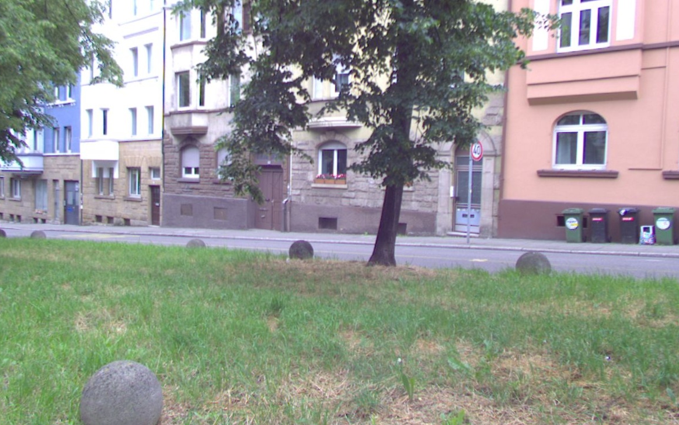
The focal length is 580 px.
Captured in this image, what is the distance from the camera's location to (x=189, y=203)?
2796cm

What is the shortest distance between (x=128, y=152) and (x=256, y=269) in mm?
25120

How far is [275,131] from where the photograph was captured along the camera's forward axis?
851 centimetres

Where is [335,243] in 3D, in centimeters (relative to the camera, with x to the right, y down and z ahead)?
(-15, 100, 1940)

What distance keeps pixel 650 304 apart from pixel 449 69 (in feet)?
11.9

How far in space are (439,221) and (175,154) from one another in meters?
14.9

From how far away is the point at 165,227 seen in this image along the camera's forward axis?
29.3m

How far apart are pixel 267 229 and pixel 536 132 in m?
12.2

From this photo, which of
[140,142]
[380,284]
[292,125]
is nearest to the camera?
[380,284]

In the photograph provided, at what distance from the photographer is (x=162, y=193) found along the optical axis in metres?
29.5

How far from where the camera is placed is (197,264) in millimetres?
9465

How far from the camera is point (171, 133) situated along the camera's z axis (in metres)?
28.0

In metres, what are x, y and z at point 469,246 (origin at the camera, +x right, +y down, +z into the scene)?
(3.58, 0.91, 16.64)

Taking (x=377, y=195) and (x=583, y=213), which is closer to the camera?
(x=583, y=213)

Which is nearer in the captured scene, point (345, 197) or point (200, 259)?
point (200, 259)

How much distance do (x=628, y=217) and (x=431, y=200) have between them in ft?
19.9

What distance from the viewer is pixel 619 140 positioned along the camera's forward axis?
649 inches

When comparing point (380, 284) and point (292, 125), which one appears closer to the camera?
point (380, 284)

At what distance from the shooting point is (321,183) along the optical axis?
22905 mm

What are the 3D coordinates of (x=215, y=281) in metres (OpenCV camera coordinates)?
(-1.78, 0.95, 8.17)

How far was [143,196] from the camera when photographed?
30.6 meters

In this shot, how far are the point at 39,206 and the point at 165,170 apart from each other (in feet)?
50.6

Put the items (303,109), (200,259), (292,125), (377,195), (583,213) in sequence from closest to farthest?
(303,109)
(292,125)
(200,259)
(583,213)
(377,195)
